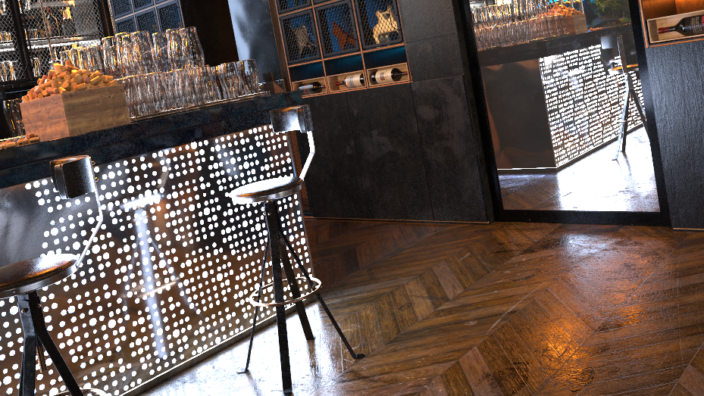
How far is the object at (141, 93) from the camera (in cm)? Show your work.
Endpoints: (136, 75), (143, 116)
Physical span ≈ 19.8 cm
Span in pixels = √((143 - 136)² + (116 - 75)²) = 42 px
Focal length ≈ 670 px
Depth = focal length × physical span / span in pixels = 670 × 19.8 / 42 = 315.9 cm
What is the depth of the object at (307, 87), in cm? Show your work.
Endpoints: (292, 90), (326, 84)
Physical span ≈ 28.8 cm
Span in pixels = √((326 - 292)² + (90 - 84)²) = 35 px
Depth = focal length × physical span / span in pixels = 670 × 28.8 / 35 = 551.3 cm
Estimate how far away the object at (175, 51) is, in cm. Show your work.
Endpoints: (176, 28), (181, 68)
Physical span ≈ 20.8 cm
Span in pixels = √((181 - 176)² + (68 - 28)²) = 40 px
Depth = focal length × physical span / span in pixels = 670 × 20.8 / 40 = 348.4 cm
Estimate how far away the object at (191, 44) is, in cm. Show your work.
Endpoints: (189, 26), (196, 66)
Physical span ≈ 21.0 cm
Span in pixels = √((196 - 189)² + (66 - 26)²) = 41 px
Depth = focal length × physical span / span in pixels = 670 × 21.0 / 41 = 343.2 cm
